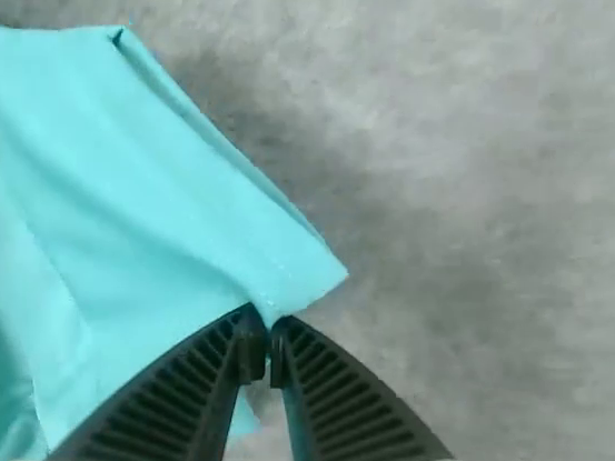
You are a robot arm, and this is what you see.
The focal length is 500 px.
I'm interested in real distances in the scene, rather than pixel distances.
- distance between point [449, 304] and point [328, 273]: 9.4 centimeters
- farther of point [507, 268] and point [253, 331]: point [507, 268]
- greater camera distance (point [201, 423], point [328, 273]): point [328, 273]
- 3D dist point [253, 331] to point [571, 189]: 18.1 centimeters
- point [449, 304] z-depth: 22.7 centimeters
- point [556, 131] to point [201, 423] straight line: 21.0 centimeters
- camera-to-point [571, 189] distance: 23.5 centimeters
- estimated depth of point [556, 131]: 23.2 centimeters
